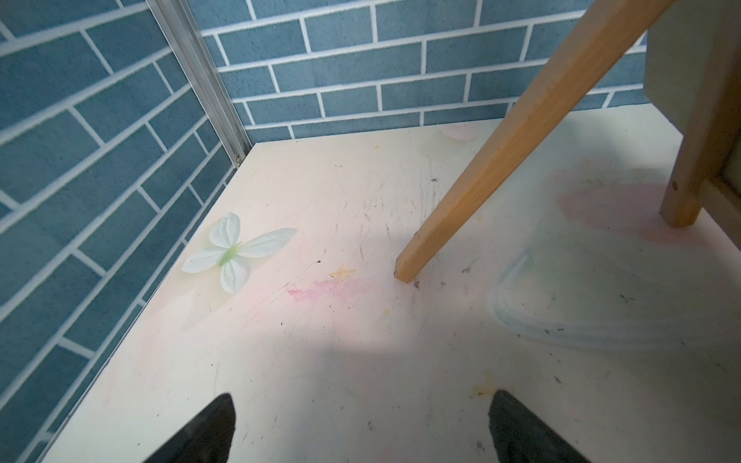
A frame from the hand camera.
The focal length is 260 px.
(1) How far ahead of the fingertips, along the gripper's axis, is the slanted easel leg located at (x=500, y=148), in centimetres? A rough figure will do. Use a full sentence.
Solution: In the pointing direction, the distance still to close between the jaws and the slanted easel leg located at (x=500, y=148) is 6 centimetres.
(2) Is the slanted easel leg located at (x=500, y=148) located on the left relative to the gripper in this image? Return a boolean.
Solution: False
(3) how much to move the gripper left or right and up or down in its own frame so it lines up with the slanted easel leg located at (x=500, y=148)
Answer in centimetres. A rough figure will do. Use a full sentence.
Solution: Move the gripper 6 centimetres to the right and 7 centimetres up.
